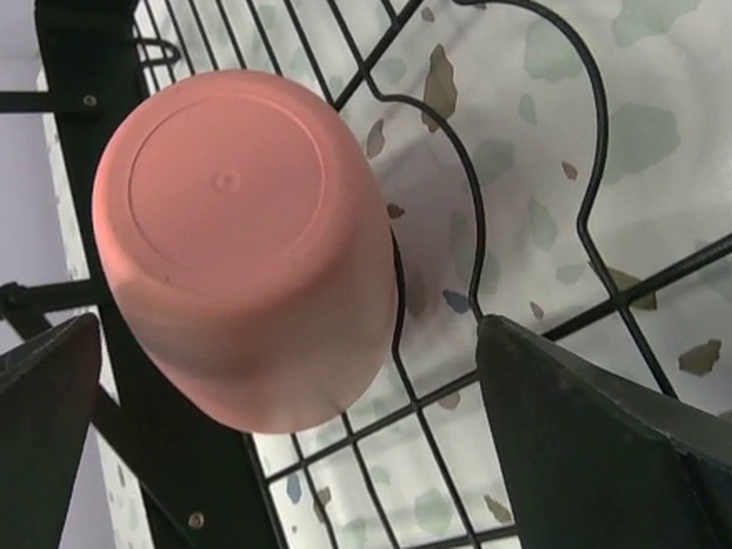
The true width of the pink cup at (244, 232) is 0.057 m.
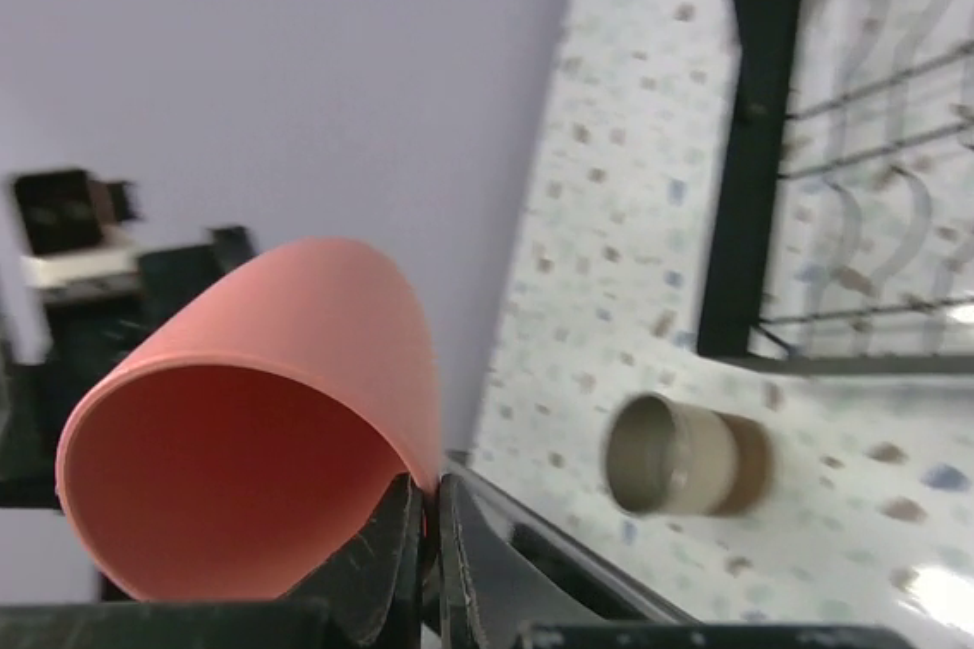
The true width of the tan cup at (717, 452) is 0.064 m.
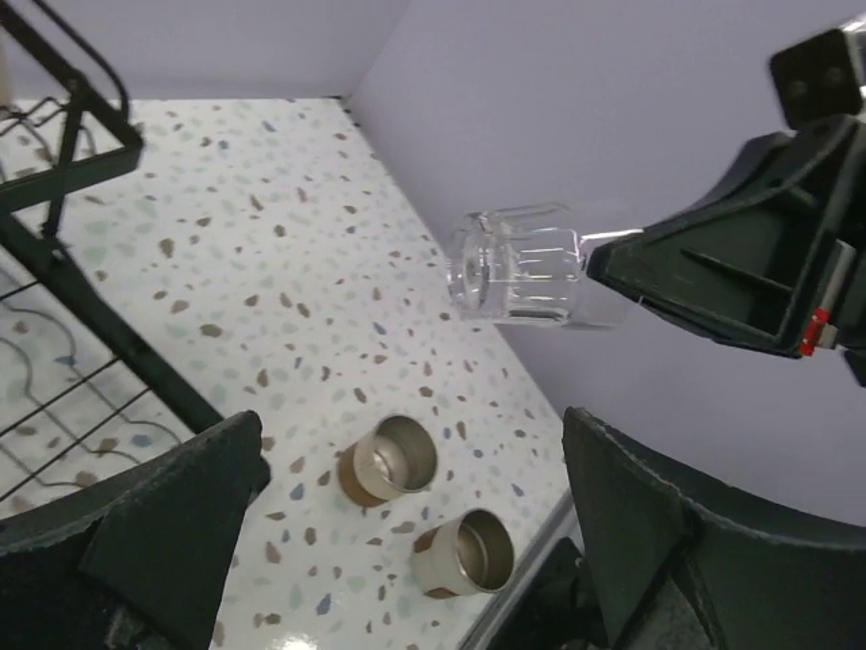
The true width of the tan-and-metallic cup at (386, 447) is 0.099 m.
